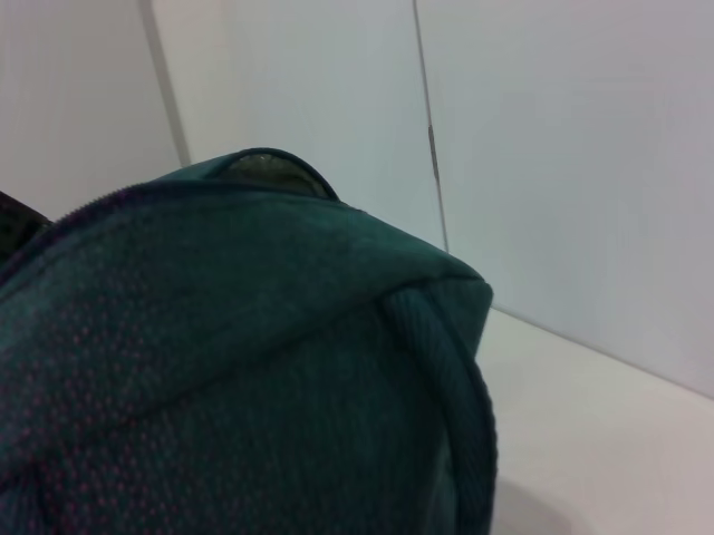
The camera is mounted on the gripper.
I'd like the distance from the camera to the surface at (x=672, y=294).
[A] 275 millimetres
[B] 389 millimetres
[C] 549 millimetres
B
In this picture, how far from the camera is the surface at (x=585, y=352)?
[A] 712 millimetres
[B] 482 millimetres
B
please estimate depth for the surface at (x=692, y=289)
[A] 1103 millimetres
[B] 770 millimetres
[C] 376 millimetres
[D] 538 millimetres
C
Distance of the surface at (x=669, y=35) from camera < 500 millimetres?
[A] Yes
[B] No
A
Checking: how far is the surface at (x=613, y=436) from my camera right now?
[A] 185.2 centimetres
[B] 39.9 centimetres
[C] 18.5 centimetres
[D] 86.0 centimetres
B
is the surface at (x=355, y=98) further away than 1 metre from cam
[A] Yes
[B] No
B
